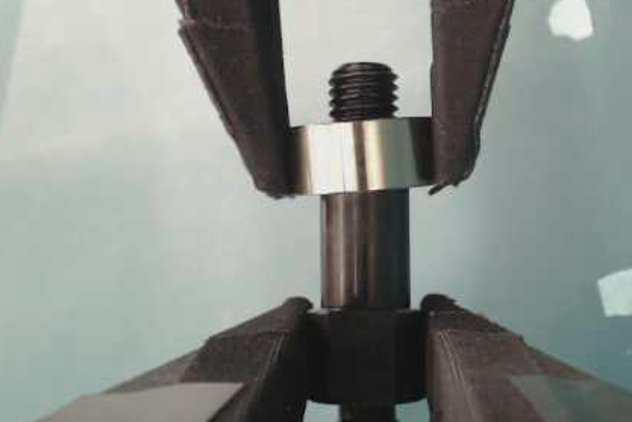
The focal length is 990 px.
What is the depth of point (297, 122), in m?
0.287
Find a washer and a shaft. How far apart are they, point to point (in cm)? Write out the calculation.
Washer: pixel (358, 158), depth: about 15.7 cm
Shaft: pixel (364, 263), depth: about 16.1 cm
Difference in the image plane: about 1.7 cm
Depth difference = 16.1 - 15.7 = 0.4 cm
Distance = sqrt(difference in the image plane^2 + depth difference^2) = sqrt(1.7^2 + 0.4^2) = 1.7 cm
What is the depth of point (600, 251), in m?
0.248
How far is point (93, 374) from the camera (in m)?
0.263
